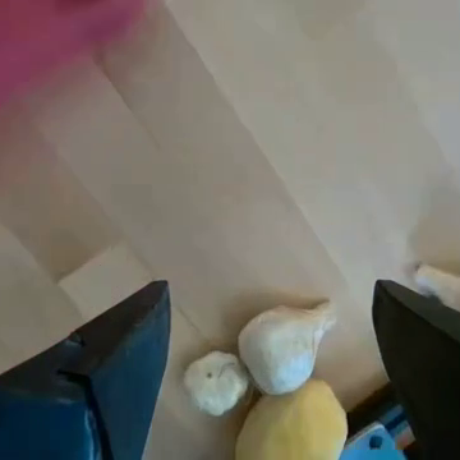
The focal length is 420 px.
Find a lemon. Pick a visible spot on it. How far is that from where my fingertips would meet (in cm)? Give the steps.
Where the fingertips would meet: pixel (272, 298), depth: about 10.9 cm
Lemon: pixel (294, 423), depth: about 23.4 cm
Forward = object depth - fingertip depth = 23.4 - 10.9 = 12.5 cm
Right of the fingertips: about 2.4 cm
Down from the fingertips: about 9.2 cm
Straight-line distance = sqrt(forward^2 + right^2 + down^2) = sqrt(12.5^2 + 2.4^2 + 9.2^2) = 15.7 cm
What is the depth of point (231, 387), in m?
0.24
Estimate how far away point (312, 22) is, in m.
0.23
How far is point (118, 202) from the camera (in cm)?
23.7
